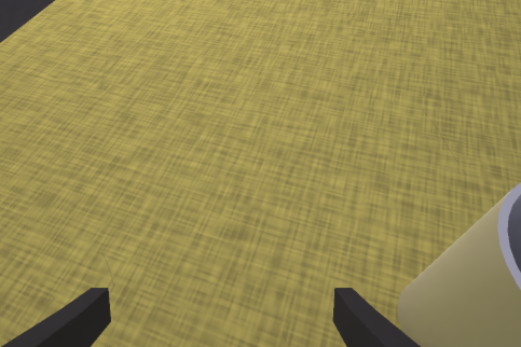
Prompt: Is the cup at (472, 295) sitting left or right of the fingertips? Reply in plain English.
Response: Relative to my fingers, the cup at (472, 295) is on my right.

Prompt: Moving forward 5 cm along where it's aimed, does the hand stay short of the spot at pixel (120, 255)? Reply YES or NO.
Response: YES

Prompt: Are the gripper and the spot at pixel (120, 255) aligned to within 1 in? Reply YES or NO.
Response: NO

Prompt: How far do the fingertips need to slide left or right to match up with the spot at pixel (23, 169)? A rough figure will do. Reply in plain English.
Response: The lateral offset of the spot at pixel (23, 169) from the gripper fingertips is 0.20 m to the left.

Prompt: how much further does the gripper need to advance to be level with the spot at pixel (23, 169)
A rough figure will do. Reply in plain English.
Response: The forward distance from the fingertips along the gripper's pointing direction to the spot at pixel (23, 169) is 0.15 m.

